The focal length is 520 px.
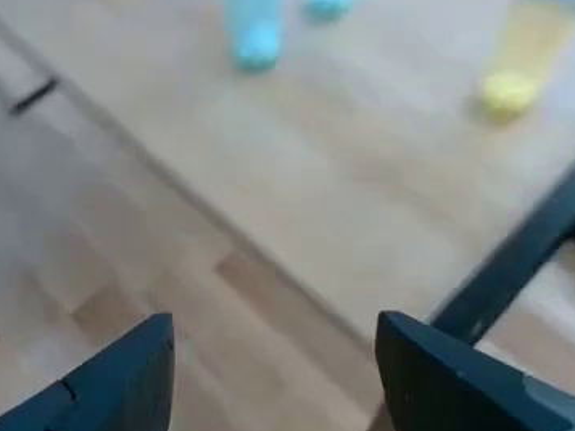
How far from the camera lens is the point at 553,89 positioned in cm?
24.2

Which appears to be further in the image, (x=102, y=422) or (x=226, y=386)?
(x=226, y=386)

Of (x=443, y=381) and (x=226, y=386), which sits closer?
(x=443, y=381)

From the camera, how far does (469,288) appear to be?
18.5 centimetres

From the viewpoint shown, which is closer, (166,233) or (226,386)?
(226,386)

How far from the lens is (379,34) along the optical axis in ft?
0.89

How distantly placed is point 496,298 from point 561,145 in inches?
3.17

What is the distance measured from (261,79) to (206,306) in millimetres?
161

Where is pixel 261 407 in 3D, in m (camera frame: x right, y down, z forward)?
(-0.016, 0.115, 0.307)

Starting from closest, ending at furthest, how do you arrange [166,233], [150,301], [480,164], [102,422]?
[102,422], [480,164], [150,301], [166,233]

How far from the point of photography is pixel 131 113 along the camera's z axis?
238 mm

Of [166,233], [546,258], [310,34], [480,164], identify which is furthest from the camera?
[166,233]

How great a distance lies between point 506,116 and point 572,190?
0.146ft

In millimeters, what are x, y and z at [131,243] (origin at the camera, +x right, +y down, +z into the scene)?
(-114, 20, 369)

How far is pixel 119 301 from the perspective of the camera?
0.34 m

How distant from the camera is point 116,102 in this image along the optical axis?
242mm

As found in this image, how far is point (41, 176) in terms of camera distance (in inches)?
15.86

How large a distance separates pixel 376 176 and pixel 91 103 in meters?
0.14

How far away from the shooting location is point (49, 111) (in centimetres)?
44.3

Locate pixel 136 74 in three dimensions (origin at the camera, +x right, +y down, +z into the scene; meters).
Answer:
(-0.074, -0.069, 0.253)

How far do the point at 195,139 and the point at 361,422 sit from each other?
19.1cm

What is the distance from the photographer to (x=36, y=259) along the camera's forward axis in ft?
1.18

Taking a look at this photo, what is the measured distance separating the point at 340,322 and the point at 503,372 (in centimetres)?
10.5
